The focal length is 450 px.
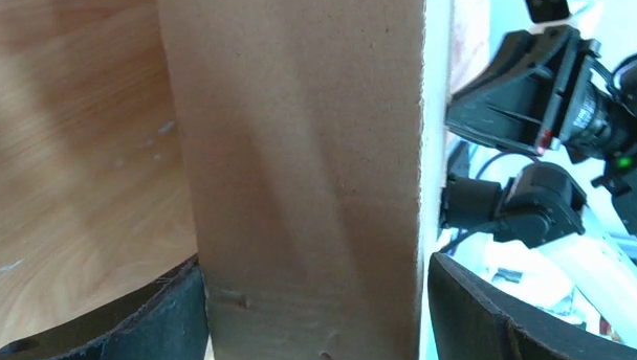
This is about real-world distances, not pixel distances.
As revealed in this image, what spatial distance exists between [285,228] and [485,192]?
453 mm

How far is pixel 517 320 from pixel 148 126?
0.158m

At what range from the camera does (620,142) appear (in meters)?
0.394

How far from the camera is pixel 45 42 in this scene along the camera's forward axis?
5.96 inches

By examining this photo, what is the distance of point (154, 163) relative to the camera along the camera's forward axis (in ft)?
0.635

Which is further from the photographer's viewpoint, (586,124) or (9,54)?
(586,124)

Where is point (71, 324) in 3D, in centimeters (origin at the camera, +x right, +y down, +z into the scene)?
(-4.7, 2.8, 8.5)

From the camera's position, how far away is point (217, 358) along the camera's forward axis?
0.424 feet

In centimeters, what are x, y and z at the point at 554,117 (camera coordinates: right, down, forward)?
(18.7, -4.9, 35.6)

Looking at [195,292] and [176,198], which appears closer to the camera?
[195,292]

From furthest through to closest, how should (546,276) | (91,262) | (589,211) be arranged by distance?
(546,276)
(589,211)
(91,262)

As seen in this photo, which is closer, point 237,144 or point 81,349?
point 81,349

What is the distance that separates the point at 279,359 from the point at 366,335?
27 mm

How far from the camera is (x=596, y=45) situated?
1.167 ft

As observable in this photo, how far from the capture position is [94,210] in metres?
0.172

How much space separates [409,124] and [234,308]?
68 millimetres

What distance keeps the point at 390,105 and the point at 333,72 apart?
13mm

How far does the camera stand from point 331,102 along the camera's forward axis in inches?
3.79

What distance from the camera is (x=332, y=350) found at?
118 mm

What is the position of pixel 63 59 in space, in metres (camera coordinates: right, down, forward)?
(-0.087, -0.041, 0.157)

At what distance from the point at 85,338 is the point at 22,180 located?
0.098 meters

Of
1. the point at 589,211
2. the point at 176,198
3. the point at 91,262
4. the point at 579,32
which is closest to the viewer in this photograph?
the point at 91,262

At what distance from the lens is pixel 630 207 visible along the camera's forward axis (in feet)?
1.324
